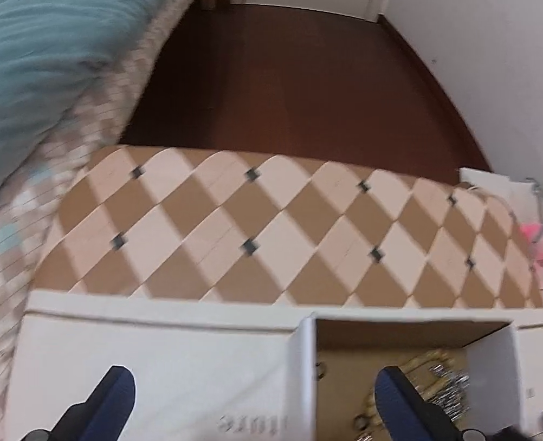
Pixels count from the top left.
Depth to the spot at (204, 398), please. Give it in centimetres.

Around 21.7 centimetres.

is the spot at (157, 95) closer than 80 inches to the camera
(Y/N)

Y

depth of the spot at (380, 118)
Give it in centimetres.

Approximately 120.8 centimetres.

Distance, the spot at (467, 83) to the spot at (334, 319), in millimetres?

They're about 1369 millimetres apart.

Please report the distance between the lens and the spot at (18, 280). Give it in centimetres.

Its depth is about 24.5 centimetres.

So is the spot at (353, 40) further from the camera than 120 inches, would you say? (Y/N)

N

